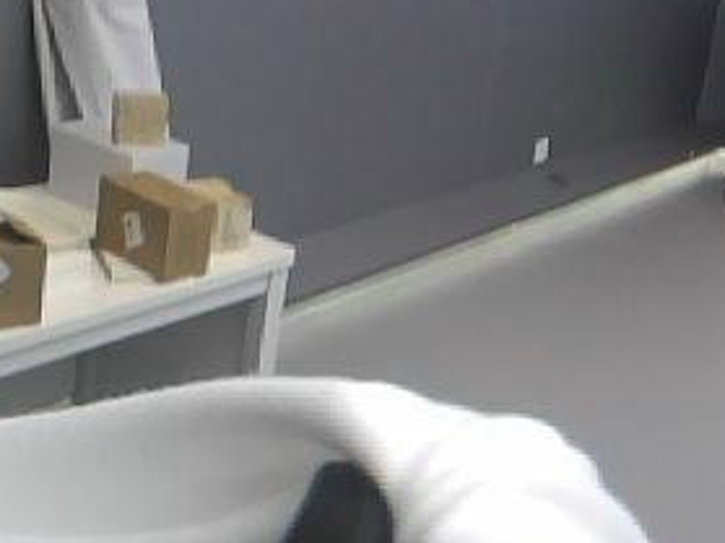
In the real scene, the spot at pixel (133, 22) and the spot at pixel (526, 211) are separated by 2.35 m, point to point.
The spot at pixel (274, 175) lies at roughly 3.75 m from the camera.
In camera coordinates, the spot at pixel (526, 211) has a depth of 4.86 m.
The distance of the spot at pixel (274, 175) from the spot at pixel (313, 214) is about 0.29 m.
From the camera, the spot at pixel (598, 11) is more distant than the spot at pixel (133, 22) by 2.28 m.
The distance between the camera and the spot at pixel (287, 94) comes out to 3.64 m.
